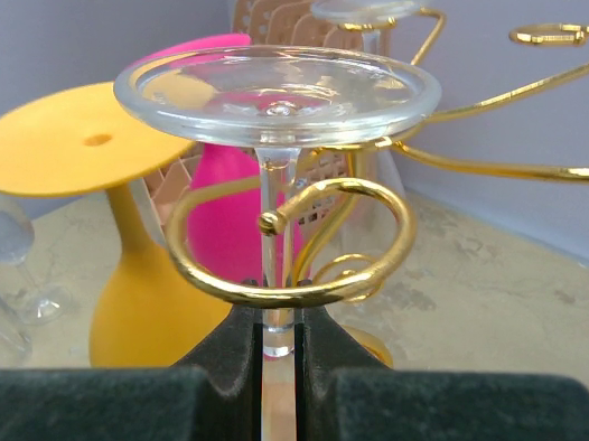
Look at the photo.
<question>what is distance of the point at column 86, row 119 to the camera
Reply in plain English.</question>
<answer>15.1 cm from the camera.</answer>
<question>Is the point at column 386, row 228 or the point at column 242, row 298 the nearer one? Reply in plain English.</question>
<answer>The point at column 242, row 298, I think.</answer>
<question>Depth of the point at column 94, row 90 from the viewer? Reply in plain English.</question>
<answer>Roughly 16.5 cm from the viewpoint.</answer>
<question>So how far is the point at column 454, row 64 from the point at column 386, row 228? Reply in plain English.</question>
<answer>~23.9 cm</answer>
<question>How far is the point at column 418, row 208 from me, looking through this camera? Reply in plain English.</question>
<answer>Looks like 67.6 cm.</answer>
